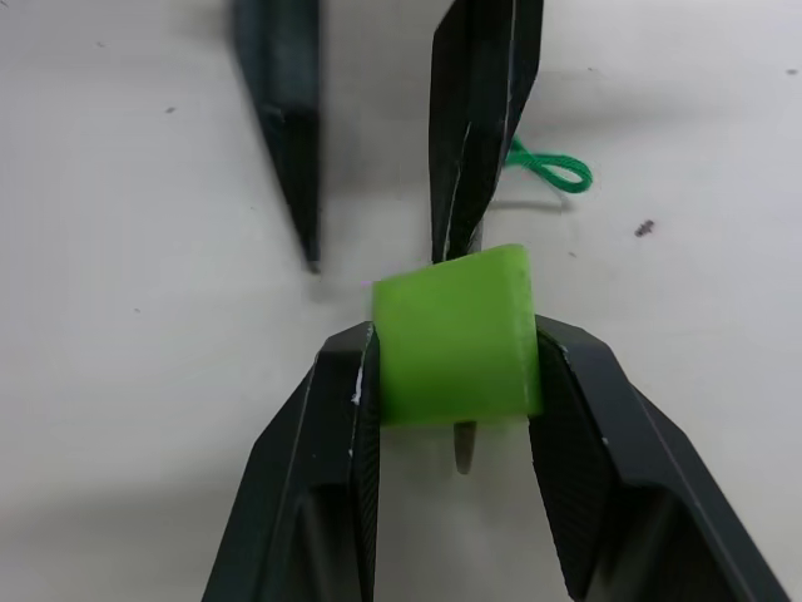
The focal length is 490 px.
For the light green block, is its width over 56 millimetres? no
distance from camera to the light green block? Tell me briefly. About 83 millimetres.
